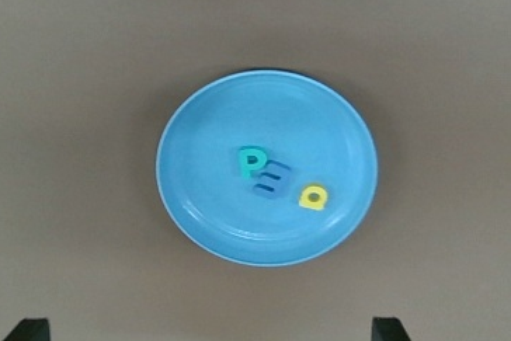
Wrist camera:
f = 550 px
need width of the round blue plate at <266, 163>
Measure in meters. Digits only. 0.198
